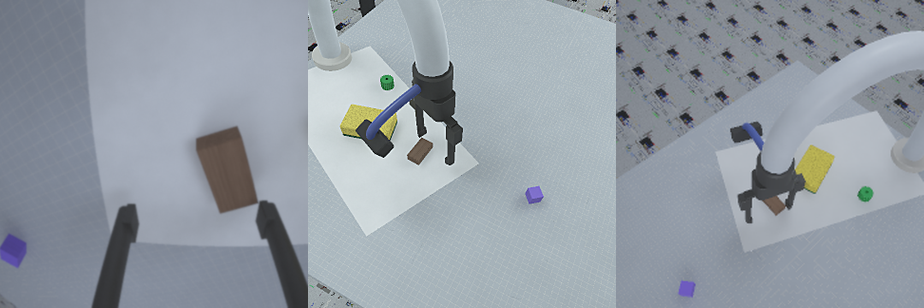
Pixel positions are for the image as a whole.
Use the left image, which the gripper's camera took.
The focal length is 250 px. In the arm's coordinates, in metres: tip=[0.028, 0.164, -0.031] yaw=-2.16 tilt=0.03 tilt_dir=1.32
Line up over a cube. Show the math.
Cube: at (13, 251)
Spot straight below the gripper: (197, 193)
Error right in the image ≈ -0.187 m
Error up in the image ≈ -0.071 m
Image right, in the arm's axes = (cos(yaw), sin(yaw)) = (cos(-2.16), sin(-2.16)) = (-0.556, -0.831)
Image up, in the arm's axes = (-sin(yaw), cos(yaw)) = (0.831, -0.556)
Move = error right * image right + error up * image up = -0.187 * (-0.556, -0.831) + (-0.071) * (0.831, -0.556) = (0.045, 0.195) m
New position = tip + move = (0.028, 0.164) + (0.045, 0.195) = (0.073, 0.359) m
Distance to move = sqrt(0.045^2 + 0.195^2) = 0.200 m
Lined up before moving (within 0.02 m)? 0.200 >= 0.02, so no
